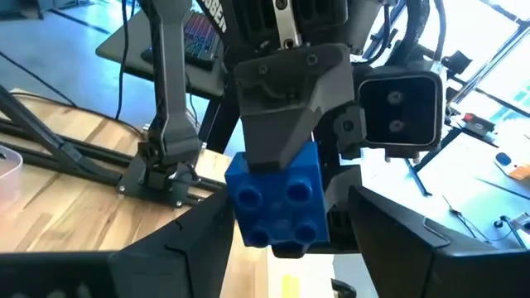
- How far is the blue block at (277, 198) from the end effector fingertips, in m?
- About 0.016m
